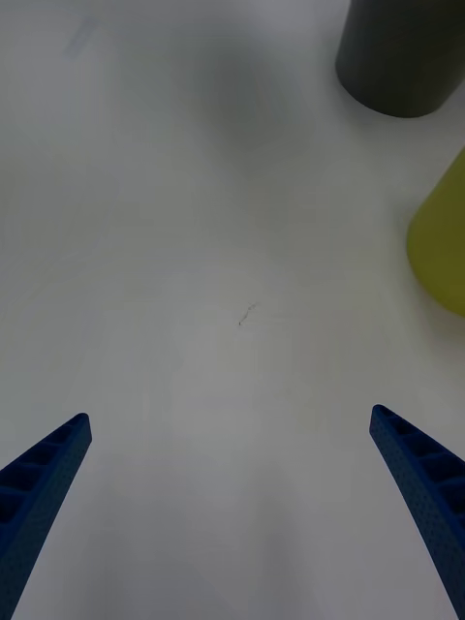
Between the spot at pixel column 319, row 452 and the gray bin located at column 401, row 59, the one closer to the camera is the spot at pixel column 319, row 452.
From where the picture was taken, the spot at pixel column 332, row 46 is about 532 millimeters away.
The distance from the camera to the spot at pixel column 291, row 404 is 330 millimeters.
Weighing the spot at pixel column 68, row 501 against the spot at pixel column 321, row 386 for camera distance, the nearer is the spot at pixel column 68, row 501.
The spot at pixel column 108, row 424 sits 304 millimeters from the camera.
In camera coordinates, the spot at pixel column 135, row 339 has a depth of 335 millimeters.
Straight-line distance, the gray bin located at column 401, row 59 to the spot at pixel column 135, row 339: 424 millimeters.
